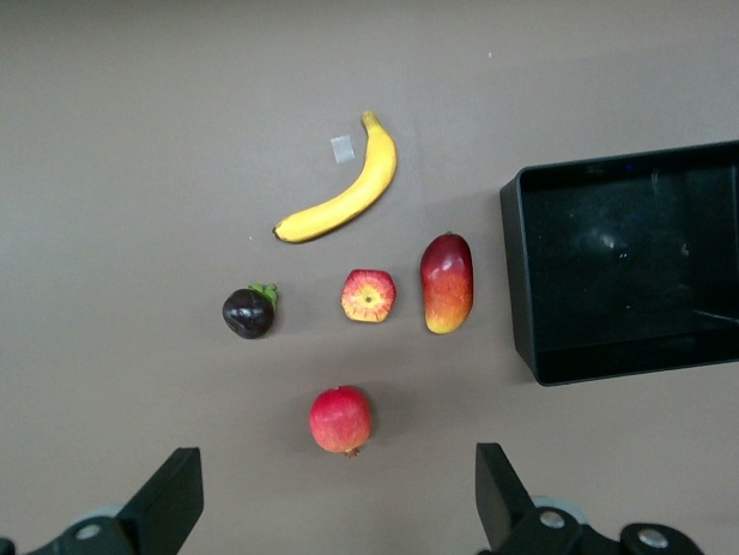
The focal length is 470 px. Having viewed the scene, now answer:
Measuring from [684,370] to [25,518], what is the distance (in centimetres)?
91.2

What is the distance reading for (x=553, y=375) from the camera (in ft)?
1.71

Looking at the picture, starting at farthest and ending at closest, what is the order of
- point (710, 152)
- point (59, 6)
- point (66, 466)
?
point (66, 466), point (59, 6), point (710, 152)

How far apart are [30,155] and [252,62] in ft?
0.99

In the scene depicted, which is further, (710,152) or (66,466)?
(66,466)

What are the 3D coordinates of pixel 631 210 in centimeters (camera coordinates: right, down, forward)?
(33.5, -8.6, 58.8)

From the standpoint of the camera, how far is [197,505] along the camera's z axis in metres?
0.14

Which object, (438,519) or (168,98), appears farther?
(438,519)

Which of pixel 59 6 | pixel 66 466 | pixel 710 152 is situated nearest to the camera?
pixel 710 152

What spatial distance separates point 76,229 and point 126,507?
0.58m

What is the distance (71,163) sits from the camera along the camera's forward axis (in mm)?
582

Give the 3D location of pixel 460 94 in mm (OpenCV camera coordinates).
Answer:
(112, -227, 573)

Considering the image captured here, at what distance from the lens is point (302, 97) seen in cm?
57.3

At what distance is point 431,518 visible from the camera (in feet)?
2.06

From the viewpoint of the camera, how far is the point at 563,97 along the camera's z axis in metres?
0.57

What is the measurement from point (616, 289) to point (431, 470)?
13.44 inches

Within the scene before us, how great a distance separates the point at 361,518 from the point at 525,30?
666 millimetres

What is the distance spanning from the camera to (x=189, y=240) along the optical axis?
592 mm

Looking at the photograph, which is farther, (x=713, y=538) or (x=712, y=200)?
(x=713, y=538)

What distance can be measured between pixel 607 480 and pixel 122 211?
733mm

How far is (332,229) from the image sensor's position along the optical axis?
1.937 feet

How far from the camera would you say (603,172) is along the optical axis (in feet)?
1.85

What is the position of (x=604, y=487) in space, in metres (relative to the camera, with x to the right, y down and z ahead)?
(0.320, 0.286, 0.625)
